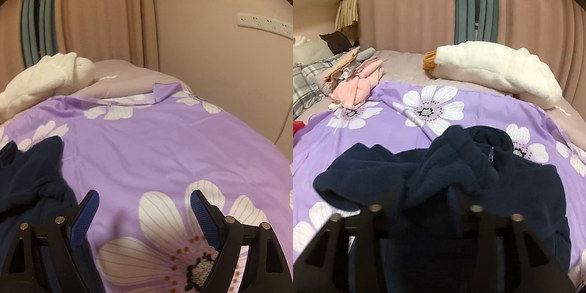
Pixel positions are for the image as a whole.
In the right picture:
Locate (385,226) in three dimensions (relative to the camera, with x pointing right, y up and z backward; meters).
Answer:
(-0.031, -0.048, -0.067)

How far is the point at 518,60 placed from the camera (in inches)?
13.92

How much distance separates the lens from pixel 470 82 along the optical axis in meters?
0.462

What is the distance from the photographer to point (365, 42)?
3.130 feet

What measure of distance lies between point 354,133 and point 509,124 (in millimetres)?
462

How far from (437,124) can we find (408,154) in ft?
0.466

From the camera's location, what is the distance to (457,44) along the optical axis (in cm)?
87.6

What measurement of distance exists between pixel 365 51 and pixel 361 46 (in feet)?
3.065

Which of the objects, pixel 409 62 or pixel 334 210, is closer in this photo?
pixel 334 210

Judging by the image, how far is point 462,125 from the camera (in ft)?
1.269

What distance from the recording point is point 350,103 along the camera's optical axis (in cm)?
42.4

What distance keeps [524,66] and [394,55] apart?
36.97 inches

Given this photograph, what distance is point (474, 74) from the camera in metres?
0.425

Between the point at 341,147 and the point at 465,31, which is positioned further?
the point at 465,31

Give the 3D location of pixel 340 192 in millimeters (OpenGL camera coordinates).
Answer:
(-122, -57, -132)

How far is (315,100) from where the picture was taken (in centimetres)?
51.9

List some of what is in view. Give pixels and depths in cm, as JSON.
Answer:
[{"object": "purple flowered bedspread", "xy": [387, 126], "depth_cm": 37.2}]

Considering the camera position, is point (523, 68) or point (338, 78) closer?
point (523, 68)
